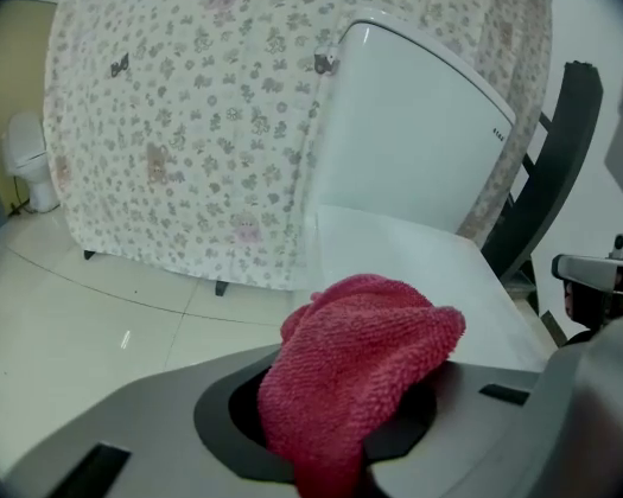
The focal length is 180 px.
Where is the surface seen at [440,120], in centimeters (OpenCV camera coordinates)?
(19.5, -19.5, 19.9)

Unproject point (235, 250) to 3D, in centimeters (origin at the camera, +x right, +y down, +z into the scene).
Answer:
(-26.4, 0.6, 59.5)

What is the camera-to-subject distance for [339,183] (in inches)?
10.29

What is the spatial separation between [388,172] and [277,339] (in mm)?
532

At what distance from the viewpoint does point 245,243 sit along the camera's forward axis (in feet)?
1.911

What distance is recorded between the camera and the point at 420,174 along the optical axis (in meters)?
0.255

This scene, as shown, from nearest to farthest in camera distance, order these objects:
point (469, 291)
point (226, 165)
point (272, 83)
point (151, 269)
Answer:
point (469, 291) → point (272, 83) → point (226, 165) → point (151, 269)

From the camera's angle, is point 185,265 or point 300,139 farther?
point 185,265

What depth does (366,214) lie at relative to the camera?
0.250m

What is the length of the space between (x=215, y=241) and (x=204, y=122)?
36.9cm

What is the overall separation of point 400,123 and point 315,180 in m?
0.153

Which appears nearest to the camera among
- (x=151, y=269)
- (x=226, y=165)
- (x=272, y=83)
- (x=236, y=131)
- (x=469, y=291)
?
(x=469, y=291)

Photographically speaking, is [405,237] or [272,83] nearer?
[405,237]

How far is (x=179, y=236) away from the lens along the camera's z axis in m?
0.541

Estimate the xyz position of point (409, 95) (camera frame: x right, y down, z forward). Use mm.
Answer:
(135, -211, 181)

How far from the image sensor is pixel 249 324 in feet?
1.740

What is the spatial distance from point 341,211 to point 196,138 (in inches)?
17.48

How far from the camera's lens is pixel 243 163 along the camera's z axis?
43.1 centimetres

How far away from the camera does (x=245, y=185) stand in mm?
468

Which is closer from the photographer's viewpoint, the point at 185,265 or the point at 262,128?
the point at 262,128

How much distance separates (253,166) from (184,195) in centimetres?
24.1

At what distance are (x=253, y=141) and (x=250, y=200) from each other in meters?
0.165

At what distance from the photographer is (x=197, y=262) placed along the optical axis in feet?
1.943
